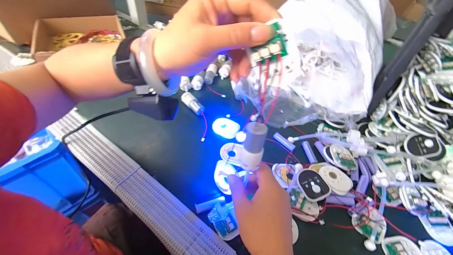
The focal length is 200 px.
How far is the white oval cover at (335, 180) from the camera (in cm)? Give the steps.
Endpoints: (321, 166), (348, 192)
Real span ≈ 6.9 cm
Span in the image = √((348 - 321)² + (192 - 166)²) = 37 px
Depth = focal length × real span / span in the image = 200 × 6.9 / 37 = 37.3 cm
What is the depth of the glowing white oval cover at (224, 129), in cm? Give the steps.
Endpoints: (213, 121), (236, 133)
Real span ≈ 5.9 cm
Span in the image = √((236 - 213)² + (133 - 121)²) = 26 px
Depth = focal length × real span / span in the image = 200 × 5.9 / 26 = 45.4 cm
